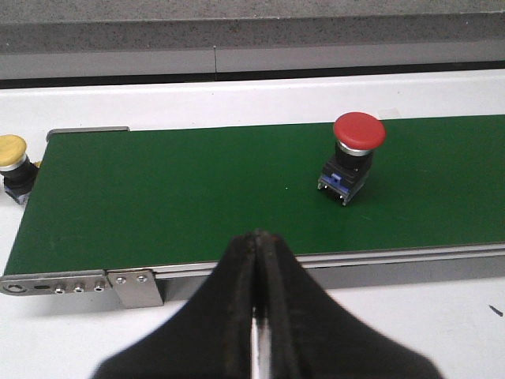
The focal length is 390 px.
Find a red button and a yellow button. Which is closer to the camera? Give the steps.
Red button: at (357, 129), depth ≈ 28.9 cm
Yellow button: at (13, 145), depth ≈ 36.1 cm
Compare the depths: 28.9 < 36.1
Closer to the camera: red button
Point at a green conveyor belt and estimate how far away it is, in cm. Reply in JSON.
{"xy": [121, 199], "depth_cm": 33.2}
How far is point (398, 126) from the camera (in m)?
0.398
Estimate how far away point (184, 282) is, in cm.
35.6
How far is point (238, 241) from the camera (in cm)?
10.5
